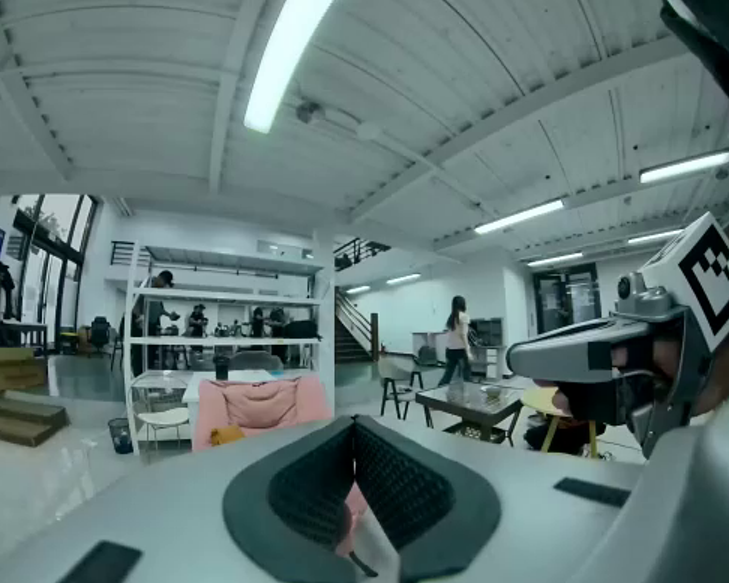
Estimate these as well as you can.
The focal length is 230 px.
### what is distance of pixel (189, 263) to the camera
Maybe 2.21 m.

### is there an armchair here
True or false?
True.

### Tell me the distance from the camera to pixel (393, 152).
Its depth is about 2.19 m.

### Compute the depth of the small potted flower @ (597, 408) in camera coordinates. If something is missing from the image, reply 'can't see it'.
can't see it

